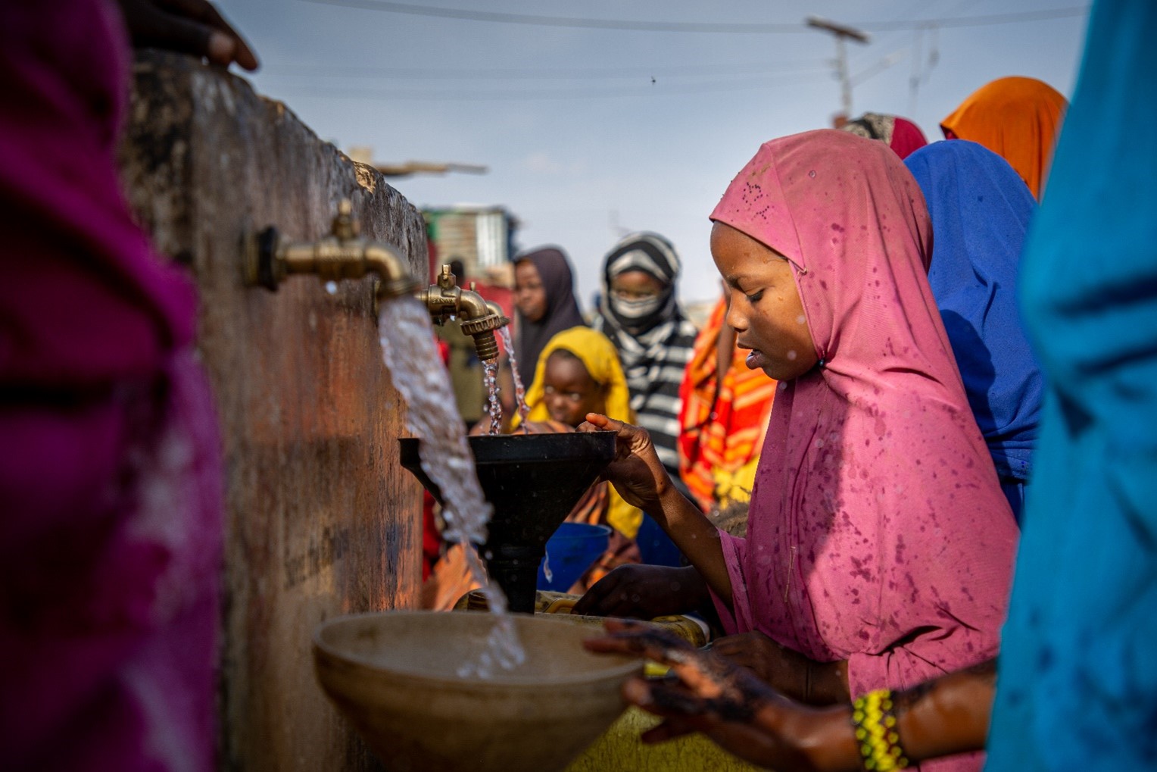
the black plastic funnel span across	0.21 m
estimated 3D distance, the woman in striped headscarf at 649,353 to the woman in blue hijab at 985,293	1.76 m
the black plastic funnel depth estimate	1.31 m
